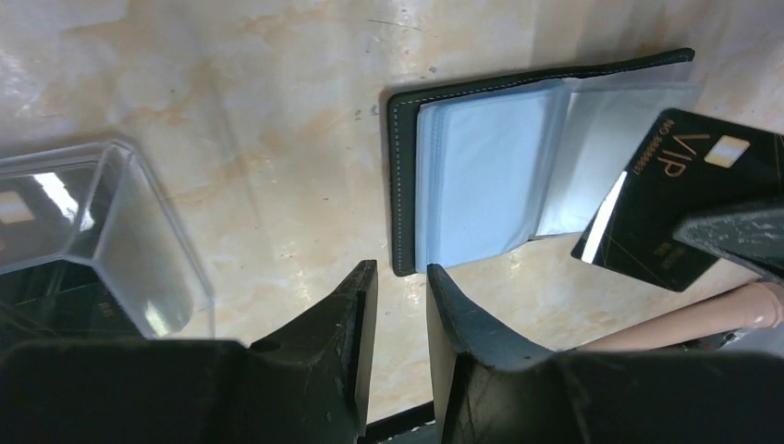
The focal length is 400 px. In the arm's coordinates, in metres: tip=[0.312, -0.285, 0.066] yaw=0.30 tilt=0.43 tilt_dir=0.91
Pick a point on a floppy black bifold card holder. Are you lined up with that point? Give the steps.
Floppy black bifold card holder: pixel (404, 104)
Where the gripper would land: (361, 204)
Gap right in the picture ≈ 0.018 m
Gap up in the picture ≈ 0.049 m
Picture right, in the arm's axes = (cos(yaw), sin(yaw)) = (cos(0.30), sin(0.30)) = (0.955, 0.296)
Picture up, in the arm's axes = (-sin(yaw), cos(yaw)) = (-0.296, 0.955)
Move = gap right × picture right + gap up × picture up = 0.018 × (0.955, 0.296) + 0.049 × (-0.296, 0.955) = (0.003, 0.052) m
Goal = tip + move = (0.312, -0.285) + (0.003, 0.052) = (0.315, -0.233) m
Distance to move = √(0.003² + 0.052²) = 0.052 m
Lined up (within 0.02 m)? 0.052 ≥ 0.02, so no
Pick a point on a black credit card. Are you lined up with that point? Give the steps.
Black credit card: pixel (704, 166)
Where the gripper would land: (361, 204)
Gap right in the picture ≈ 0.112 m
Gap up in the picture ≈ 0.036 m
Picture right, in the arm's axes = (cos(yaw), sin(yaw)) = (cos(0.30), sin(0.30)) = (0.955, 0.296)
Picture up, in the arm's axes = (-sin(yaw), cos(yaw)) = (-0.296, 0.955)
Move = gap right × picture right + gap up × picture up = 0.112 × (0.955, 0.296) + 0.036 × (-0.296, 0.955) = (0.096, 0.068) m
Goal = tip + move = (0.312, -0.285) + (0.096, 0.068) = (0.408, -0.217) m
Distance to move = √(0.096² + 0.068²) = 0.118 m
Lined up (within 0.02 m)? 0.118 ≥ 0.02, so no
